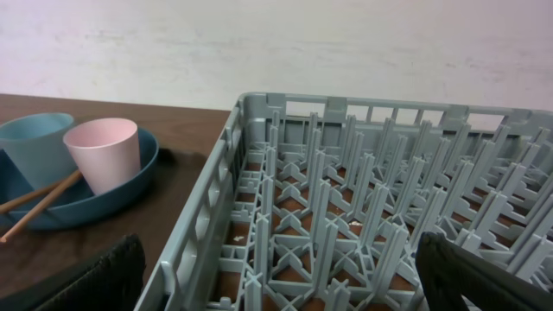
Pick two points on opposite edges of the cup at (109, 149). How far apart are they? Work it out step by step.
Actual size ≈ 7.1 cm
Edges: (78, 165), (137, 136)
Size in pixels = √((137 − 78)² + (165 − 136)²) = 66 px
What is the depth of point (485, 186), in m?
0.395
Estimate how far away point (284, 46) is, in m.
0.547
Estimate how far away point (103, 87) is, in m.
0.632
